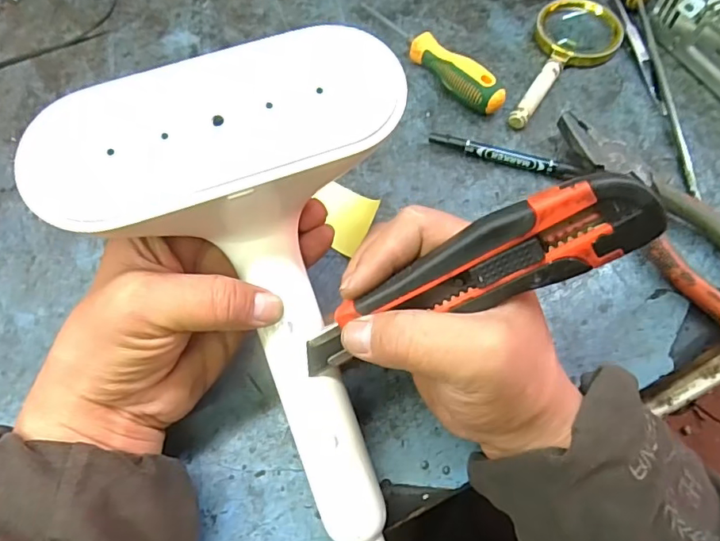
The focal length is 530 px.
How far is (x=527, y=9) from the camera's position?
1.508 ft

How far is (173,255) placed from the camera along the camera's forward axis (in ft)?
0.851

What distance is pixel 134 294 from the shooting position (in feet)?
0.733

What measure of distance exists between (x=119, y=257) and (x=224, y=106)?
0.287ft

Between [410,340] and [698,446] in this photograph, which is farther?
[698,446]

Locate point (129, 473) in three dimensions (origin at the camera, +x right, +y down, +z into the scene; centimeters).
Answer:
(-10.1, 8.9, 23.1)

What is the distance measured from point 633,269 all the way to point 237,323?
264 millimetres

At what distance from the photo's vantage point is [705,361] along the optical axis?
1.163 feet

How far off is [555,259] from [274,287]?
13.3 cm

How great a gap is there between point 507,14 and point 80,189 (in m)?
0.390

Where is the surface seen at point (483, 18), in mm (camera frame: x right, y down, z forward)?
(106, -217, 458)

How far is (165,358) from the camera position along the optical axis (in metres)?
0.243

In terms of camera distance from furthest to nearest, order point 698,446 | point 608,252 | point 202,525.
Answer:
point 698,446
point 202,525
point 608,252

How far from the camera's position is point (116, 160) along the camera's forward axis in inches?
8.68

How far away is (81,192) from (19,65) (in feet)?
1.033

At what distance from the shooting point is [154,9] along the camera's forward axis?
0.467 m

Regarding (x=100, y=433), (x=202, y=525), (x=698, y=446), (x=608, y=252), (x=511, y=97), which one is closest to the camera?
(x=608, y=252)

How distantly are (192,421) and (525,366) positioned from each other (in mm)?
198

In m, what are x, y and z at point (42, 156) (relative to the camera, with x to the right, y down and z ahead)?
(-0.131, -0.047, 0.218)

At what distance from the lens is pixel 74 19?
46.2 centimetres

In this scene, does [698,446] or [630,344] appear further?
[698,446]

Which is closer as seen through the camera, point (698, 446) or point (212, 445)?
point (212, 445)

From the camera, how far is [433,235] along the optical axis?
23.8 cm
